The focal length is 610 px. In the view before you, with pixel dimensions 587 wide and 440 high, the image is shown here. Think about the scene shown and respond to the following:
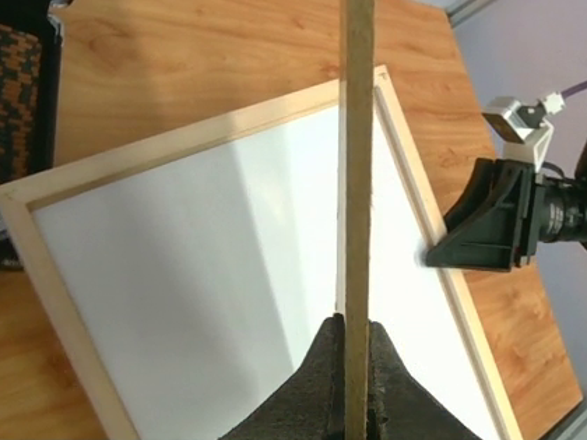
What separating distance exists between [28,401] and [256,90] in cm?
39.3

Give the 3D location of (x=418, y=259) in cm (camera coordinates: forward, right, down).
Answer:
(54.9, 11.6, 3.6)

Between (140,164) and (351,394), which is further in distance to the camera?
(140,164)

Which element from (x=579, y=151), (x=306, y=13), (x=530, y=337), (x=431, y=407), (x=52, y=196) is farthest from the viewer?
(x=579, y=151)

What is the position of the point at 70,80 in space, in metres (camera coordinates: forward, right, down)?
(0.537, -0.185, -0.116)

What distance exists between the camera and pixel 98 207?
1.227ft

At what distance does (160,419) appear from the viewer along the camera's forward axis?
368 millimetres

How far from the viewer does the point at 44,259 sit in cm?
34.7

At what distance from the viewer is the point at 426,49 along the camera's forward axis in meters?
0.97

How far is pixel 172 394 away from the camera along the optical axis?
0.38 meters

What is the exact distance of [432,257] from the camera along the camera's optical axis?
540 millimetres

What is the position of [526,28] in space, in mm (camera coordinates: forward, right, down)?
(1017, 400, -329)

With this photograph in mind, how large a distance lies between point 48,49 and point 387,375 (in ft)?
1.55

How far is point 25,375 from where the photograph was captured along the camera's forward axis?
17.07 inches

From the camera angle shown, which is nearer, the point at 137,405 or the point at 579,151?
the point at 137,405

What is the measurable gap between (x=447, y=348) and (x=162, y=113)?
1.127ft

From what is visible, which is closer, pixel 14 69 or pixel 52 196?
pixel 52 196

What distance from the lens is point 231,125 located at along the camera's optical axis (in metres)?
0.46

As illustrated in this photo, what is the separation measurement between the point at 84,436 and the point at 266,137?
0.851 ft

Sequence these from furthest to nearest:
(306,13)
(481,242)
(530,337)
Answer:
(530,337)
(306,13)
(481,242)

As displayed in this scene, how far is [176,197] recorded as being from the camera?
0.41 metres

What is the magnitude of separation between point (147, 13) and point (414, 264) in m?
0.35

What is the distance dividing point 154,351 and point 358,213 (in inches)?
12.27
